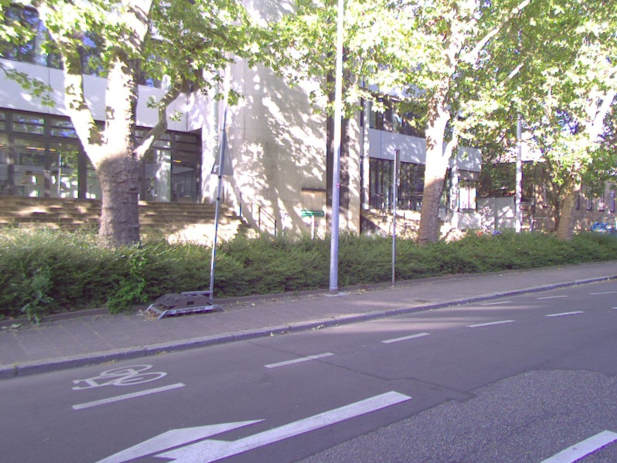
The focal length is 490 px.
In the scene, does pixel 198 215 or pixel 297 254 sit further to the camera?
pixel 198 215

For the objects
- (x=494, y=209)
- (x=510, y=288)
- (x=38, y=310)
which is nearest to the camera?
(x=38, y=310)

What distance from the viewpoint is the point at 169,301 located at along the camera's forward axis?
312 inches

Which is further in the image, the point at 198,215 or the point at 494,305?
the point at 198,215

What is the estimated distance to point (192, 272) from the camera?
896cm

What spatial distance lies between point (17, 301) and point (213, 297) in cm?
290

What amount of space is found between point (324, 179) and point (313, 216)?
1701 millimetres

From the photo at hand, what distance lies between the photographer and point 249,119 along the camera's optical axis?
62.6 feet

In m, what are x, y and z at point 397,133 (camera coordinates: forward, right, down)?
(30.90, 5.66, -5.98)

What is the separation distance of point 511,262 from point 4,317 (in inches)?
545

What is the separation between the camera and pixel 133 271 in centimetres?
806

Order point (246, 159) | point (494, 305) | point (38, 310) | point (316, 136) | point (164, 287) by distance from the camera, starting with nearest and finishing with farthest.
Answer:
point (38, 310) < point (164, 287) < point (494, 305) < point (246, 159) < point (316, 136)

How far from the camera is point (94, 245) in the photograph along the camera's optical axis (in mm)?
8441

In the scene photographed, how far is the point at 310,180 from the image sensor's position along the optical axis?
20.5m

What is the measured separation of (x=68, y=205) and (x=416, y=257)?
34.9 feet

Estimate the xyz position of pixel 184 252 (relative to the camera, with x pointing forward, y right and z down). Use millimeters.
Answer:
(9969, -2497, 404)

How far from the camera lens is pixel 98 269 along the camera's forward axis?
7.84m

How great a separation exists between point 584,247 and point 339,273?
12597 millimetres

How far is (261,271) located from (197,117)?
43.3 feet

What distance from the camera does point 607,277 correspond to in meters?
15.2

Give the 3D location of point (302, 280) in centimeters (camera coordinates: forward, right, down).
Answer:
(1031, -13, 99)

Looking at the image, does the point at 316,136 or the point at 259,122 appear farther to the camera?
the point at 316,136

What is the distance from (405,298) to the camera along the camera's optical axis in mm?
10248
